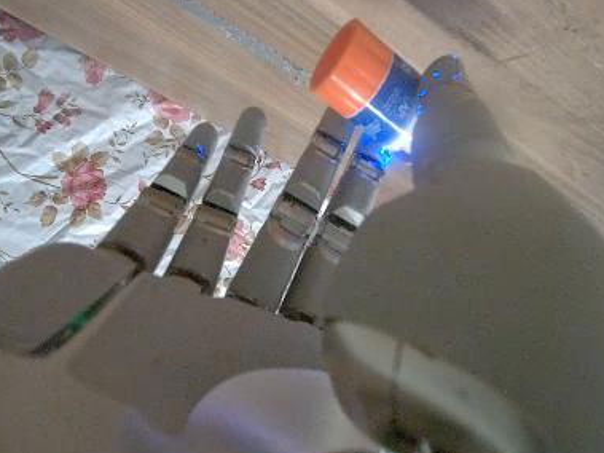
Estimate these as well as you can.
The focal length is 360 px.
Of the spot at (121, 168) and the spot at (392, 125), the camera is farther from the spot at (121, 168).
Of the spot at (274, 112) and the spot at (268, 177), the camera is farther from the spot at (268, 177).
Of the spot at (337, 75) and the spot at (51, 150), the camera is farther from the spot at (51, 150).
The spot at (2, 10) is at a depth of 38 centimeters.
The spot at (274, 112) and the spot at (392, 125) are 26 centimeters apart.
